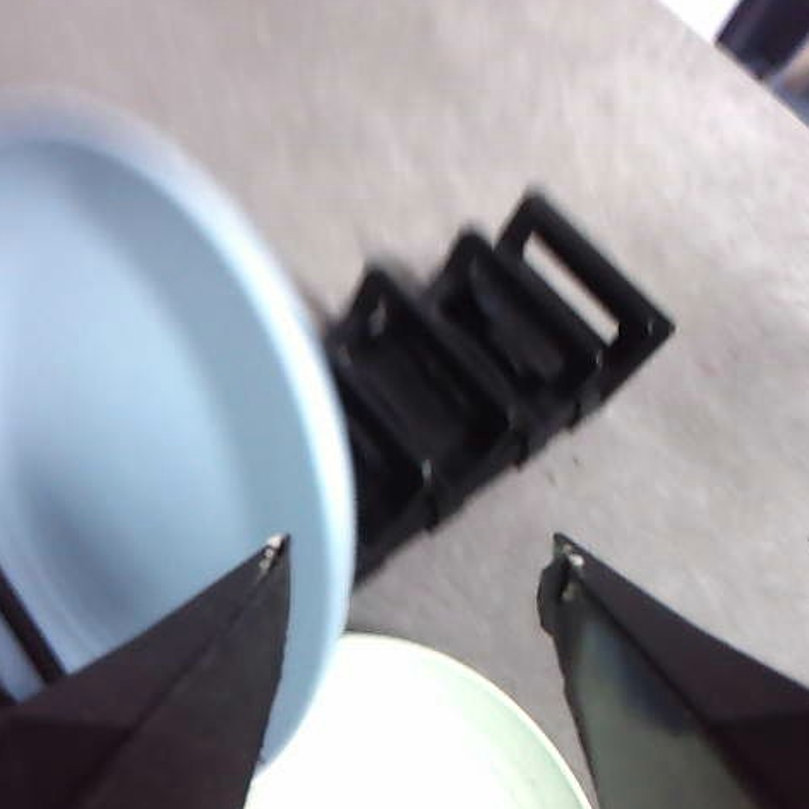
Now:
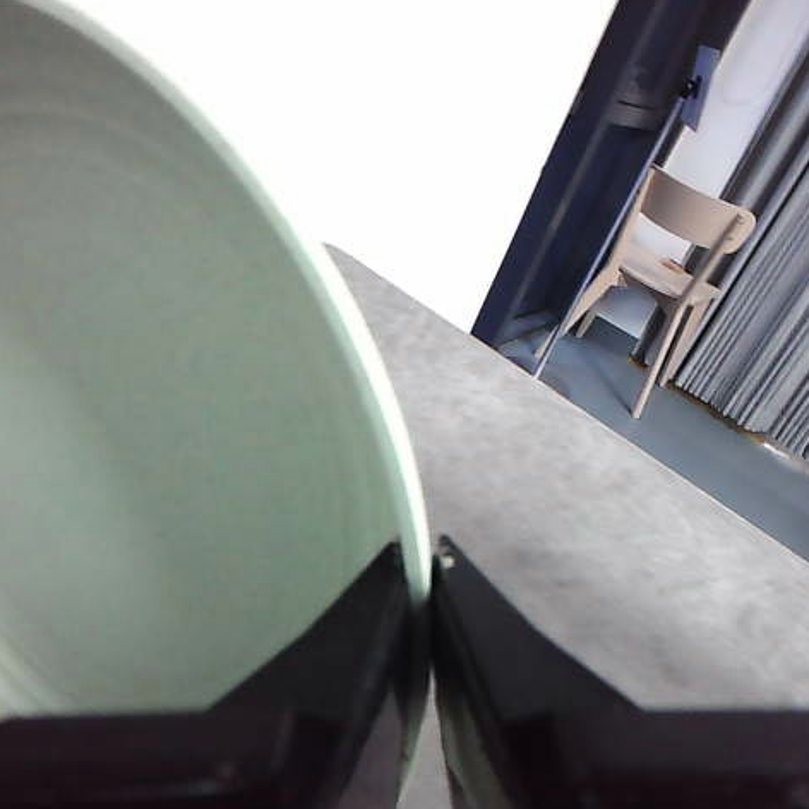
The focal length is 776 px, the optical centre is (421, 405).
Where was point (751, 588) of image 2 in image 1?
out of view
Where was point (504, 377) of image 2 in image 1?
[758, 108]
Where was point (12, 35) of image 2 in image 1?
out of view
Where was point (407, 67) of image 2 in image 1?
out of view
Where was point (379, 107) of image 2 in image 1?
out of view
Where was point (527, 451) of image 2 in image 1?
[776, 183]
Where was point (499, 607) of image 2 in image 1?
on the gripper
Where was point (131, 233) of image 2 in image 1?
out of view
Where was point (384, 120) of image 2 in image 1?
out of view
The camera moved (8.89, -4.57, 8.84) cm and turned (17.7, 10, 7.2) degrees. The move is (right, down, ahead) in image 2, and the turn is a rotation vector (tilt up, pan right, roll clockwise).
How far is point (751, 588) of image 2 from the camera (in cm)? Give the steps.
In image 1: out of view, so can't triangulate
Estimated depth ≈ 71.6 cm
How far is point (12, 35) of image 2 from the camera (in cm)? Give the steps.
In image 1: out of view, so can't triangulate
Estimated depth ≈ 12.8 cm
